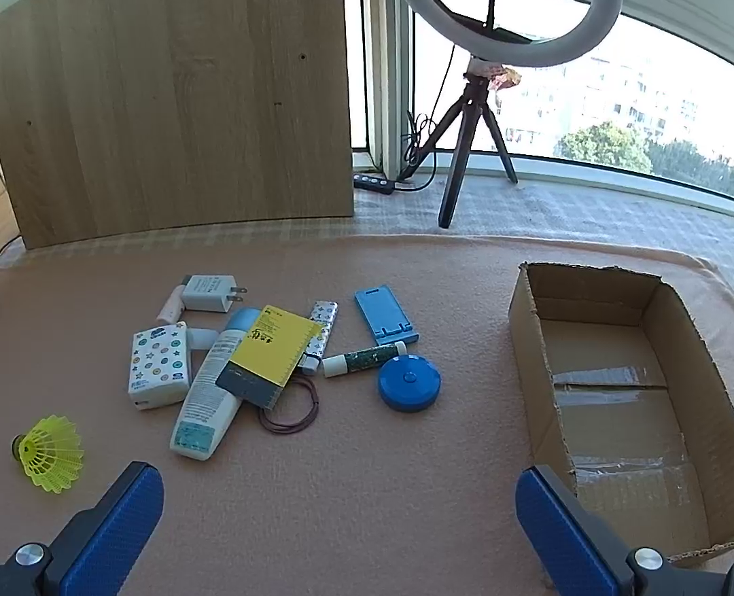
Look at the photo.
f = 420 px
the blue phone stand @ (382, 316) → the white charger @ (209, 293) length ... 17 centimetres
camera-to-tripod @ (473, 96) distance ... 47 centimetres
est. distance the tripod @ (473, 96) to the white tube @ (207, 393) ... 45 centimetres
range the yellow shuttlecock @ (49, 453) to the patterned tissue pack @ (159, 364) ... 14 centimetres
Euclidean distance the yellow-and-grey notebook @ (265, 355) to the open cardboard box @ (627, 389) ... 32 centimetres
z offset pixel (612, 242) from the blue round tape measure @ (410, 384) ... 18 centimetres
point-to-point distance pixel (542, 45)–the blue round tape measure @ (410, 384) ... 38 centimetres
